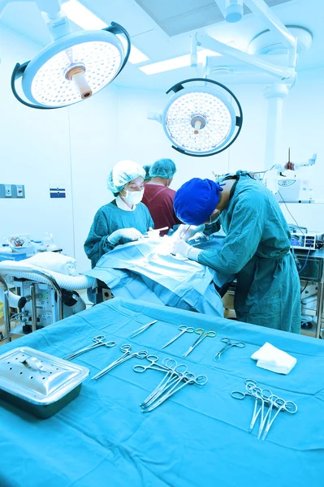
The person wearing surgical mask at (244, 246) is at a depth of 1.84 m.
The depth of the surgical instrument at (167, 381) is 1.14 m.
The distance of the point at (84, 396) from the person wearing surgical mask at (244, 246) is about 1.10 m.
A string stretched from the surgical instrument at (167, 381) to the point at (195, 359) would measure 0.16 m.
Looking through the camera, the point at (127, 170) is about 2.65 m away.
